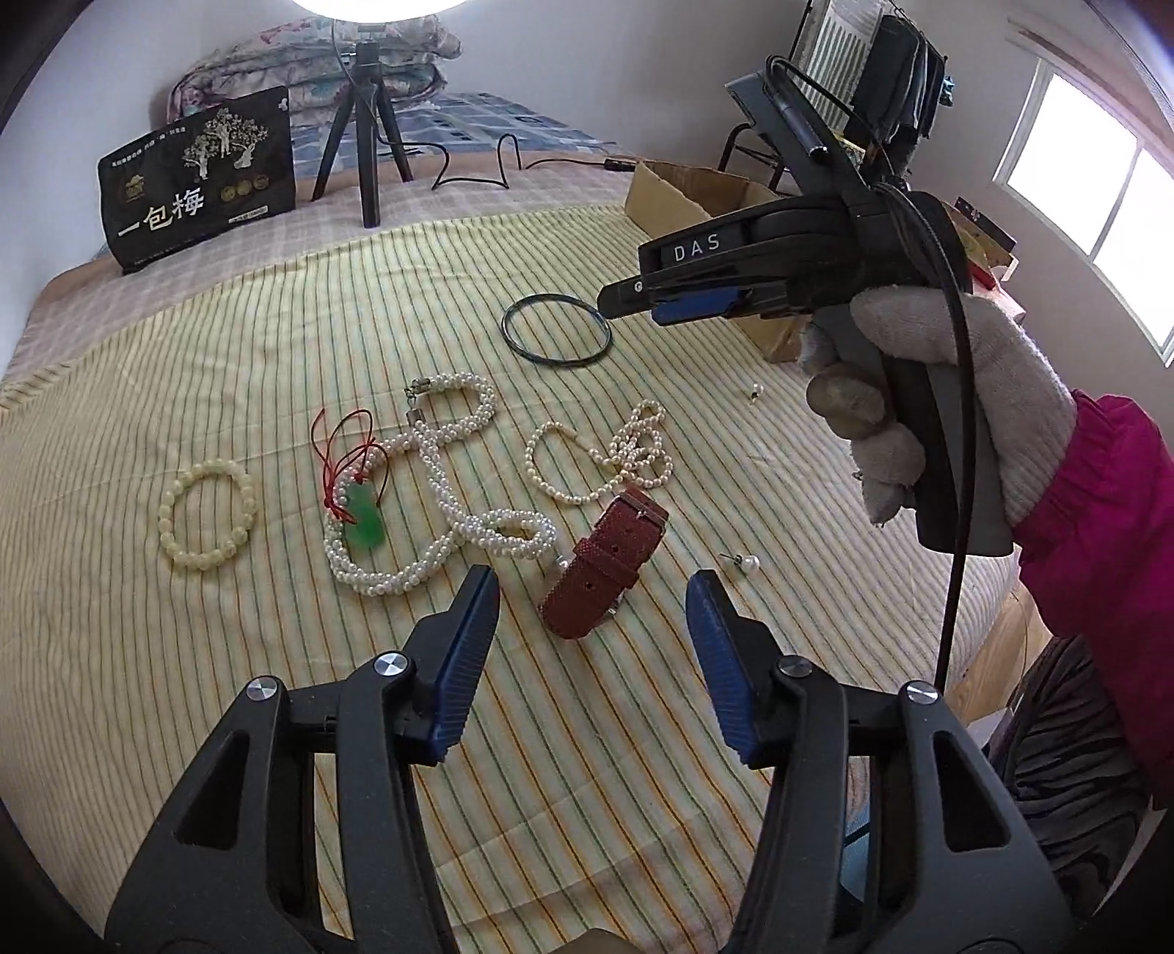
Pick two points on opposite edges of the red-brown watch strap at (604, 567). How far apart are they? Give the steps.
Physical size ≈ 2.1 cm
Edges: (576, 543), (629, 588)
Size in pixels = √((629 - 576)² + (588 - 543)²) = 70 px
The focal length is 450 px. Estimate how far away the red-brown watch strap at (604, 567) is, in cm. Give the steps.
Distance from the camera = focal length × physical size / size in pixels = 450 × 2.1 / 70 = 13.5 cm
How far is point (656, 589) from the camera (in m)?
0.18
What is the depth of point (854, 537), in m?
0.22
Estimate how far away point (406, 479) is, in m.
0.19
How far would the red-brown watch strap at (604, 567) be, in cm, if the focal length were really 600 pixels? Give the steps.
Distance from the camera = focal length × physical size / size in pixels = 600 × 2.1 / 70 = 18.0 cm
